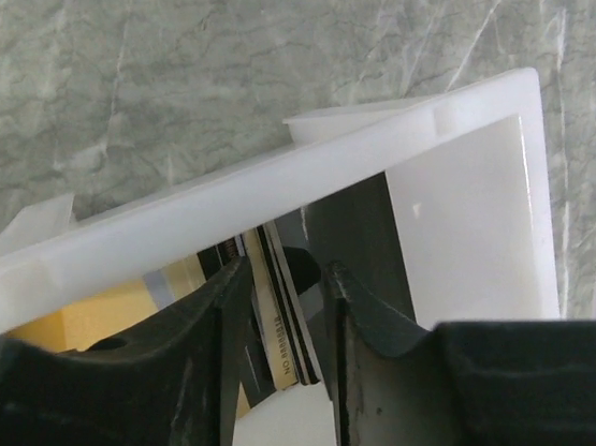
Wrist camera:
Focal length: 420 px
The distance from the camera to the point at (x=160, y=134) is 0.144 metres.
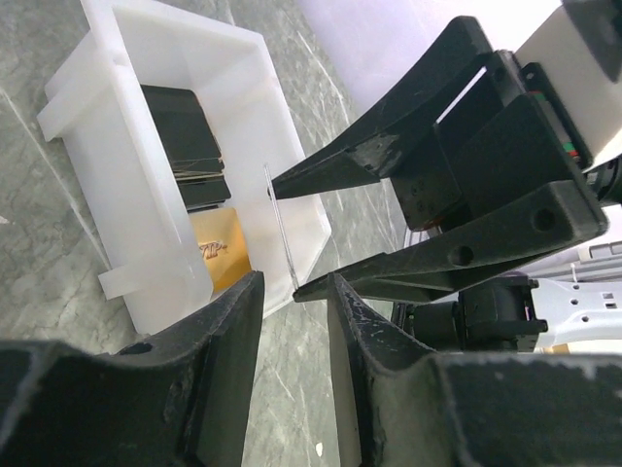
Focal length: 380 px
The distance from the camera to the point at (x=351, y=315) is 0.098 metres.
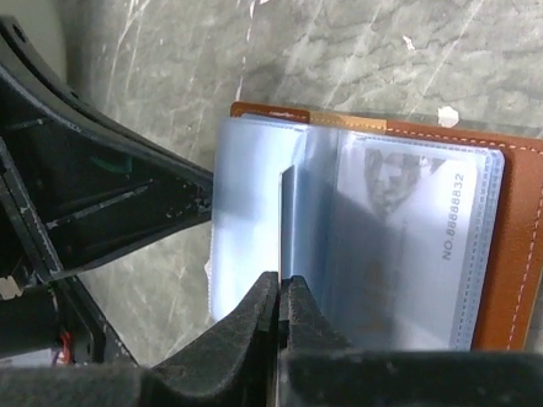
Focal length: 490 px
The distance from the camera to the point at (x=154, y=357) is 0.333 metres.
